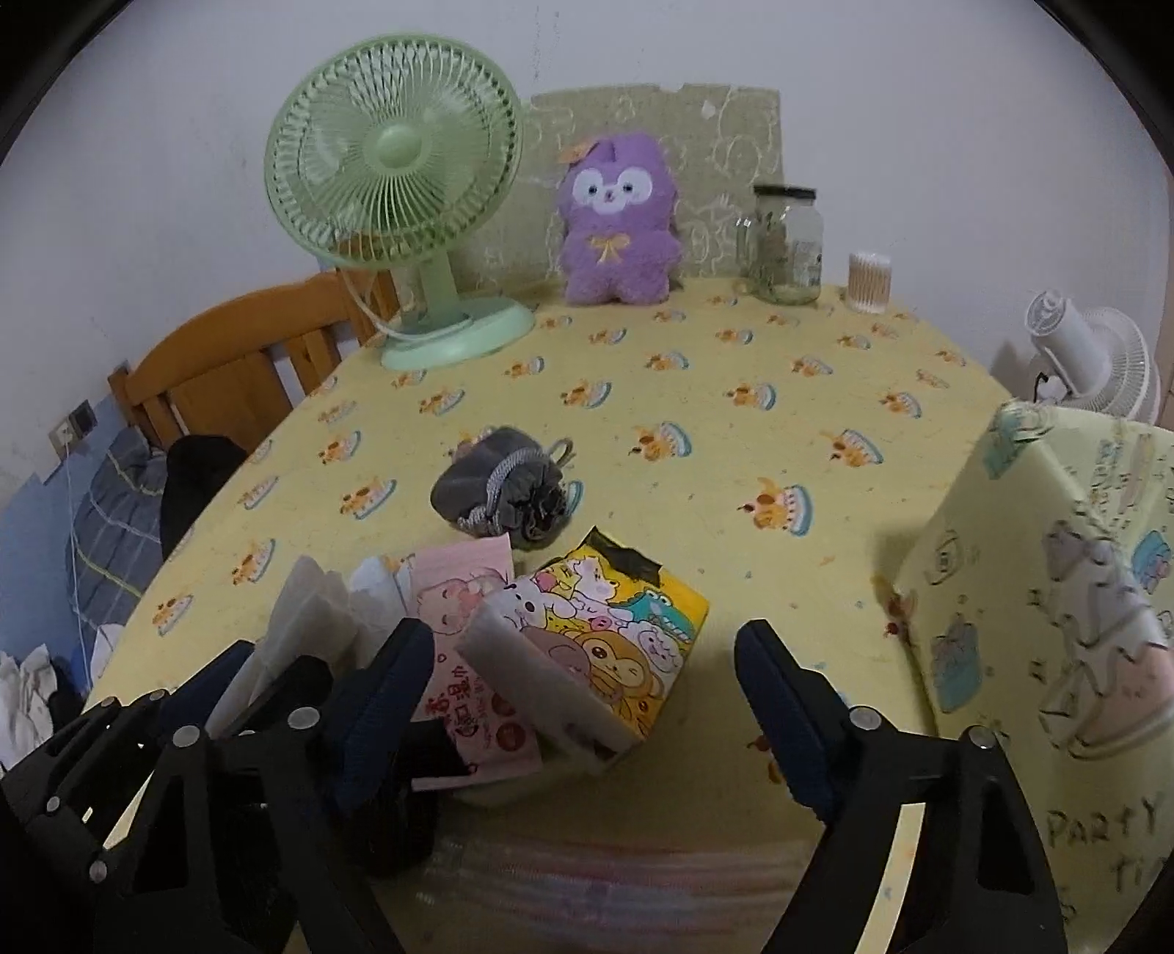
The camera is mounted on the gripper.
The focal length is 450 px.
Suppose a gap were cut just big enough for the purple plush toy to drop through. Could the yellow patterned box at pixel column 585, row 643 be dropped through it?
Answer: yes
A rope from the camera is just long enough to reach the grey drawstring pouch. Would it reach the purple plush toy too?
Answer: no
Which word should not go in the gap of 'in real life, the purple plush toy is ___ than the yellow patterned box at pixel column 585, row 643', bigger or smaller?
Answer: smaller
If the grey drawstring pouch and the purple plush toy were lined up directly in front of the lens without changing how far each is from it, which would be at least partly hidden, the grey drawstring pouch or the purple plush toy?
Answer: the purple plush toy
